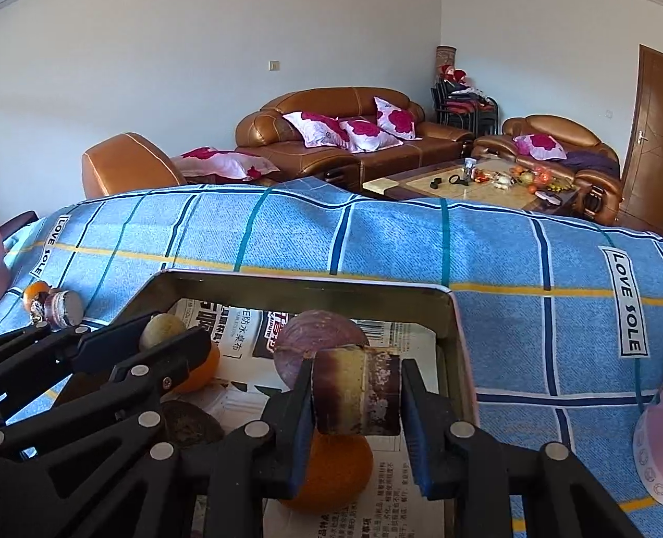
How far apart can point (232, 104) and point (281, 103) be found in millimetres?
396

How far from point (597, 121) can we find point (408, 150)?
251.7cm

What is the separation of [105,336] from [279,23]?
2.938 m

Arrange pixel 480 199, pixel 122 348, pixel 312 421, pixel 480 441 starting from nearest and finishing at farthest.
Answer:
pixel 480 441 < pixel 312 421 < pixel 122 348 < pixel 480 199

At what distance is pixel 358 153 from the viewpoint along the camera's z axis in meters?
2.161

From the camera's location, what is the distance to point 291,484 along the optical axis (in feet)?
0.205

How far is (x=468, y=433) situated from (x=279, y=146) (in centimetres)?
224.9

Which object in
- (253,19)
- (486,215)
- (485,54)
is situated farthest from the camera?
(485,54)

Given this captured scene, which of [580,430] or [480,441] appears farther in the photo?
[580,430]

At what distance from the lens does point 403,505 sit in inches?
4.54

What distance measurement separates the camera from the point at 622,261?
7.37 inches

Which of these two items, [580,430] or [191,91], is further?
[191,91]

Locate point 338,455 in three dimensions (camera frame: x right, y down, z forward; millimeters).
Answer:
(1, 73, 110)

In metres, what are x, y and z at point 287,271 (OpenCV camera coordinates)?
(-0.033, 0.002, 0.242)

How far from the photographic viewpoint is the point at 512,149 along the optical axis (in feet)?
8.577

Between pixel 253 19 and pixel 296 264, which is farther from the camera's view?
pixel 253 19

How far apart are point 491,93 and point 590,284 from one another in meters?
4.242

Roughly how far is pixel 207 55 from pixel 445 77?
109.05 inches

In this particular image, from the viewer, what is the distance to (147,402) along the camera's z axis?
87mm

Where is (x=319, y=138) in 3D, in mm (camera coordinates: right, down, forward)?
(-90, -895, 2066)

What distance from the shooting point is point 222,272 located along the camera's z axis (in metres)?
0.208

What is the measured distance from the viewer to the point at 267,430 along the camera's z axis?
2.95 inches

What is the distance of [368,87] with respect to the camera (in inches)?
110.48
